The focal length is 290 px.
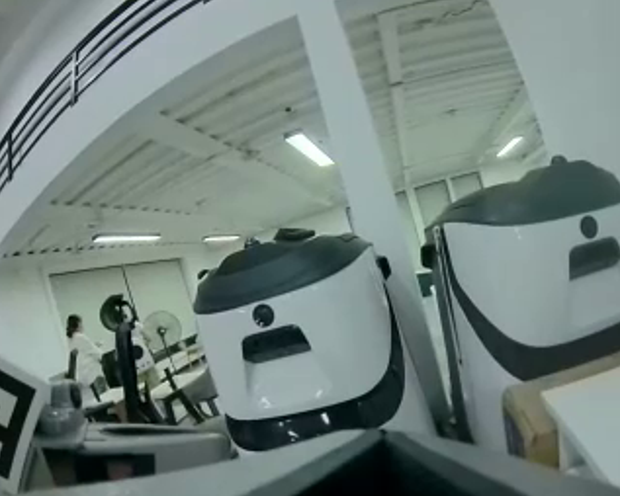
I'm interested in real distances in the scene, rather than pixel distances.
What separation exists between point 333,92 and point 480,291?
1186mm

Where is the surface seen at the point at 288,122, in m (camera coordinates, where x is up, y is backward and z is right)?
(1.268, -2.992, -0.247)

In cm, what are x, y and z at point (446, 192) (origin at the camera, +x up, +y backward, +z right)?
(117.9, -543.5, 265.0)

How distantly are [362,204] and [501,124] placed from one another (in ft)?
12.770

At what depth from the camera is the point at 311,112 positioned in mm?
2912

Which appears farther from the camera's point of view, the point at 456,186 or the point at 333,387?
the point at 456,186

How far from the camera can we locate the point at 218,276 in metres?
0.739

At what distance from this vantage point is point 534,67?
95.0 cm

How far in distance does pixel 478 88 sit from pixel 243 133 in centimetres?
262.0

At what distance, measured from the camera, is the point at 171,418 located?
4.356 feet

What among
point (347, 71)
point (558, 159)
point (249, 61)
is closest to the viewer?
point (558, 159)

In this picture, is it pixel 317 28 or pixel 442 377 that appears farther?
pixel 317 28

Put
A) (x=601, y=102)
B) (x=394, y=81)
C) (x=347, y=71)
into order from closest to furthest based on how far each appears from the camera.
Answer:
(x=601, y=102) → (x=347, y=71) → (x=394, y=81)

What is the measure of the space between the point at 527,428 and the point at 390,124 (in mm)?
3638

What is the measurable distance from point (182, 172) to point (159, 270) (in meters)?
3.021

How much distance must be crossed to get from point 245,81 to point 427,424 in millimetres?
2502

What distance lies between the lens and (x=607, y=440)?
0.141 m

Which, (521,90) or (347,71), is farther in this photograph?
(521,90)

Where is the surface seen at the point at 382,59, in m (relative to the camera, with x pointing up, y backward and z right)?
(1.567, -2.220, 0.513)

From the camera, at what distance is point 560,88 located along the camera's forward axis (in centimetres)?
81.8

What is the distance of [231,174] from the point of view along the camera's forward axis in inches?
154.24

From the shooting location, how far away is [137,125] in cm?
219.6

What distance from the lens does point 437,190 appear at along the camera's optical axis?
18.046 feet
